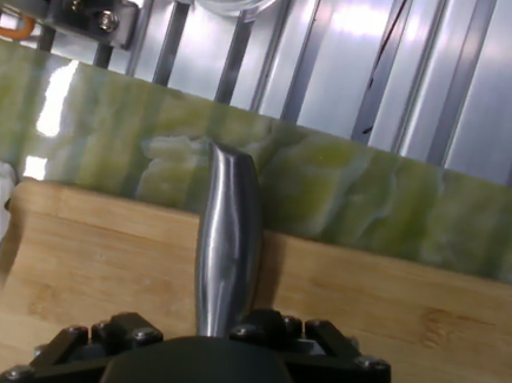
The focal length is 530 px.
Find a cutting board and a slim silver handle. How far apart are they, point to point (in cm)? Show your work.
Cutting board: pixel (464, 330), depth ≈ 26.0 cm
Slim silver handle: pixel (228, 250), depth ≈ 25.7 cm
Gap across the image ≈ 12.1 cm
Depth gap = 26.0 − 25.7 = 0.3 cm
Total distance = √(gap across the image² + depth gap²) = √(12.1² + 0.3²) = 12.1 cm
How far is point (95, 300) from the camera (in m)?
0.304
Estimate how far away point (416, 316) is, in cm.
26.5
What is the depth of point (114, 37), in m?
0.316
